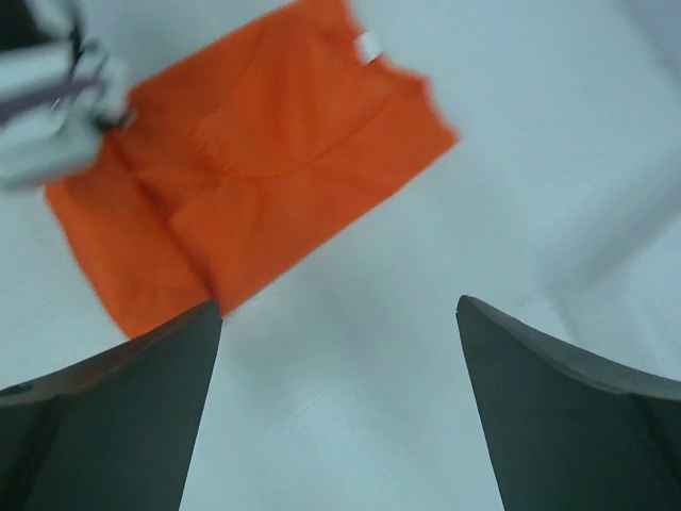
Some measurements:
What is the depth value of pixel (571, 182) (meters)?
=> 0.42m, roughly.
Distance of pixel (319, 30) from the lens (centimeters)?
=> About 40cm.
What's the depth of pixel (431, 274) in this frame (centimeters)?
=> Pixel (431, 274) sits about 39cm away.
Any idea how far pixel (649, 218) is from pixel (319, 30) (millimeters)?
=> Estimated: 389mm.
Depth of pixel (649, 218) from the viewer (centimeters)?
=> 43cm.
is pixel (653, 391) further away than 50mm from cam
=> Yes
